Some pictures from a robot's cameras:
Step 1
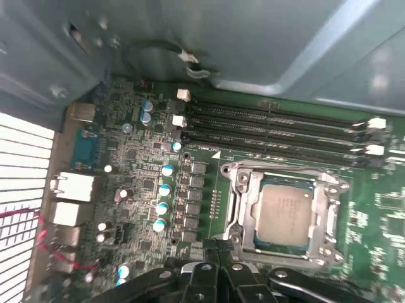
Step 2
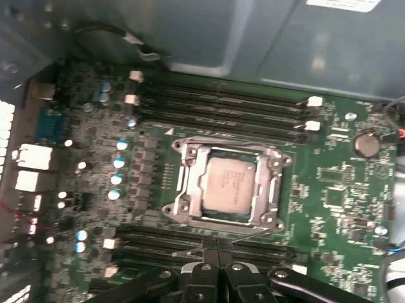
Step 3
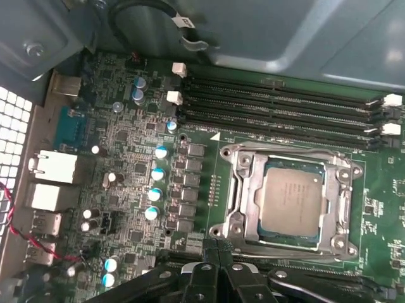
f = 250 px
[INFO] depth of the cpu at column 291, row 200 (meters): 0.171
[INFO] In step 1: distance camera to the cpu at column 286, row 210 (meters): 0.191
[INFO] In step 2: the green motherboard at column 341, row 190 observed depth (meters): 0.219
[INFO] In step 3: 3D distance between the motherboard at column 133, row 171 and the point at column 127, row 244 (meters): 0.051
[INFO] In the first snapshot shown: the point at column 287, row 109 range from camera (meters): 0.207
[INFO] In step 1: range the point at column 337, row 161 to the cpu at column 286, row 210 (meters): 0.060
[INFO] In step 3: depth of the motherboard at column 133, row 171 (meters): 0.179
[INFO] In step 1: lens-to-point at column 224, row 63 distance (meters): 0.172
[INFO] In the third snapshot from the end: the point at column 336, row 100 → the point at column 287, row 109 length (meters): 0.038
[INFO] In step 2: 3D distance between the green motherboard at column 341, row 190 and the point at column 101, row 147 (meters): 0.215
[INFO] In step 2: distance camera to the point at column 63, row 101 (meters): 0.212
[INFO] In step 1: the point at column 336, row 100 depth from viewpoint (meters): 0.200
